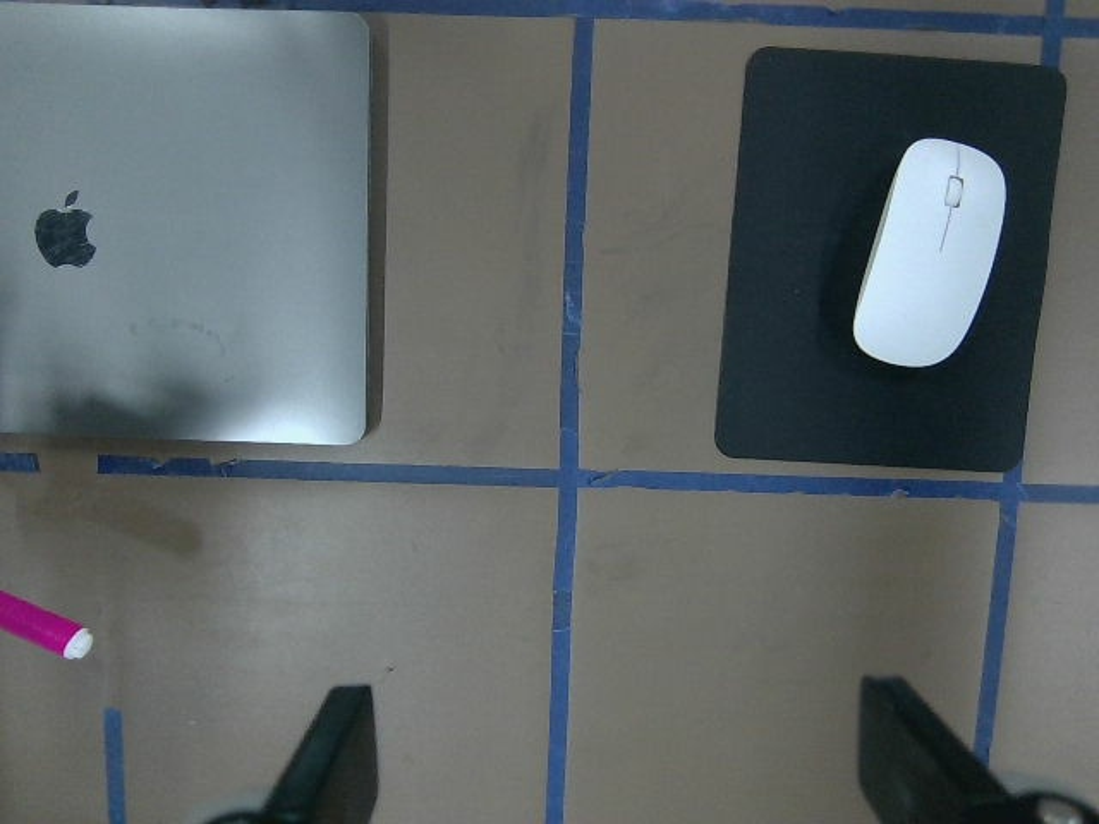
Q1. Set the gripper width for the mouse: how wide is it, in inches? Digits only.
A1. 2.3

